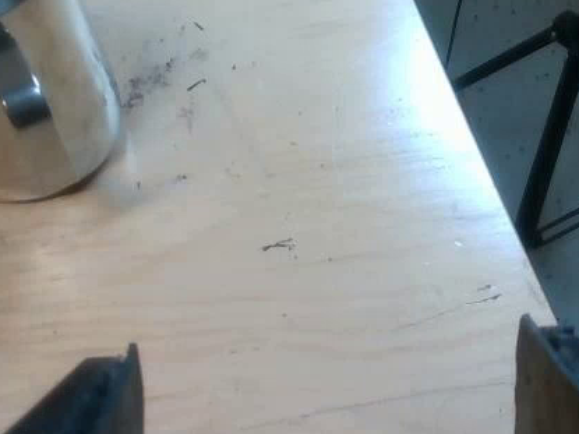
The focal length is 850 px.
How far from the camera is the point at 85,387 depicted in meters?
0.10

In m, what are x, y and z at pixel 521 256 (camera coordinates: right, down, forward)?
(0.087, 0.015, 0.317)

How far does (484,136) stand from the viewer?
1264 mm

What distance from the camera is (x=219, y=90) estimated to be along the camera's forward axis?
1.228 ft

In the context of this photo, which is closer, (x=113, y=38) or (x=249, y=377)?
(x=249, y=377)

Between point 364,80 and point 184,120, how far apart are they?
8.0 centimetres

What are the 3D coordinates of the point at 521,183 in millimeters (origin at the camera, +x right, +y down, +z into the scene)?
(330, -48, 1209)

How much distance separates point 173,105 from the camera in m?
0.37

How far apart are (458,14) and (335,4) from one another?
3.406 feet

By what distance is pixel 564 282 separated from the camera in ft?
3.58

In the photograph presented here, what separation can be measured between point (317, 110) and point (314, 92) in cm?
1.1

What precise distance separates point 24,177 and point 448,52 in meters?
1.10

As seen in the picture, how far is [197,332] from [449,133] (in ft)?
0.44

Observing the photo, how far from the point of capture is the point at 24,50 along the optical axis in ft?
0.93

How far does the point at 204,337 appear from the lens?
305mm

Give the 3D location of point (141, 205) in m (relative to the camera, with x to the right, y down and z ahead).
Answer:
(-0.059, -0.004, 0.340)

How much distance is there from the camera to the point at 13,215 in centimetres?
34.0

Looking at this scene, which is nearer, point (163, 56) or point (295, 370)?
point (295, 370)

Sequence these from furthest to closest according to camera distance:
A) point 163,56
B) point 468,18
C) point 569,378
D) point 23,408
point 468,18, point 163,56, point 23,408, point 569,378

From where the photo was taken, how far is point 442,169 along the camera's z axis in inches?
13.50

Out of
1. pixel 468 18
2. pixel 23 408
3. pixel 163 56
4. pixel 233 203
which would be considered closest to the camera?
pixel 23 408

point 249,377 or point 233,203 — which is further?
point 233,203

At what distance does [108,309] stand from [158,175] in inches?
2.48
